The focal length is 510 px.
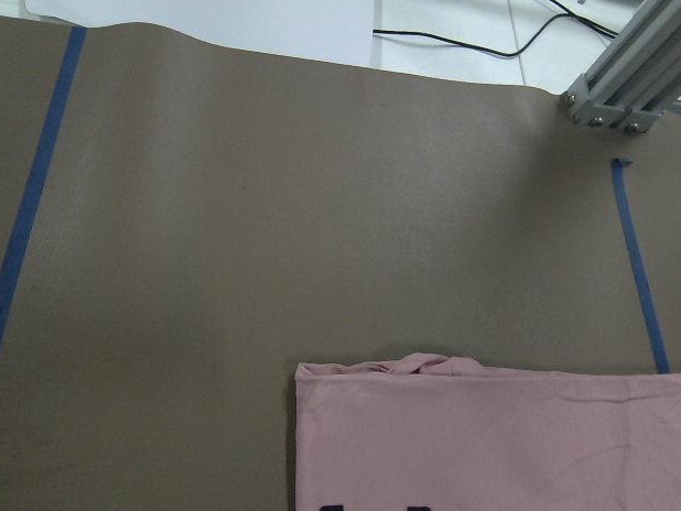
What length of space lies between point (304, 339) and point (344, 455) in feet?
0.218

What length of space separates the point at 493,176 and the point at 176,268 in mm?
227

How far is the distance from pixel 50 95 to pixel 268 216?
6.32 inches

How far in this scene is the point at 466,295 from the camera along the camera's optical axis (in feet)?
1.071

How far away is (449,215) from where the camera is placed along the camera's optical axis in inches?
13.75

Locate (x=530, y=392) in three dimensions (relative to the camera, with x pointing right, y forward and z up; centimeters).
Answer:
(11.4, 30.7, -8.3)

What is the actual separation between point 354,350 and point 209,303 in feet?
0.286

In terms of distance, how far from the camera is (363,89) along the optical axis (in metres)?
0.381

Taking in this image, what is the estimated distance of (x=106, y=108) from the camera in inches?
13.06

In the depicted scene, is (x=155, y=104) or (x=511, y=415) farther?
(x=155, y=104)

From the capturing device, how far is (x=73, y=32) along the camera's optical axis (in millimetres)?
352

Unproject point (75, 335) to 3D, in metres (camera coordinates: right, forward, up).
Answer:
(-0.140, 0.271, -0.042)

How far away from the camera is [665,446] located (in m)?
0.310

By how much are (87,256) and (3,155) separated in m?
0.084

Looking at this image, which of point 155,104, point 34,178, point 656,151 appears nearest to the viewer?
point 34,178

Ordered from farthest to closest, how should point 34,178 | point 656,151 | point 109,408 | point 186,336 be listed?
point 656,151 → point 34,178 → point 186,336 → point 109,408

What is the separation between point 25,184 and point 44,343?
3.88 inches

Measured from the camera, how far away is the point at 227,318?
0.291 meters

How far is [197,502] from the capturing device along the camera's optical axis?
24.9 cm

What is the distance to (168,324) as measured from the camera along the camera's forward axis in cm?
28.3

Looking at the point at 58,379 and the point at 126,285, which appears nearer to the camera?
the point at 58,379

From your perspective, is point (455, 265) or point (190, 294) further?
point (455, 265)

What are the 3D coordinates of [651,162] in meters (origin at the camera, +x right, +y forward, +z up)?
(0.248, 0.408, 0.074)
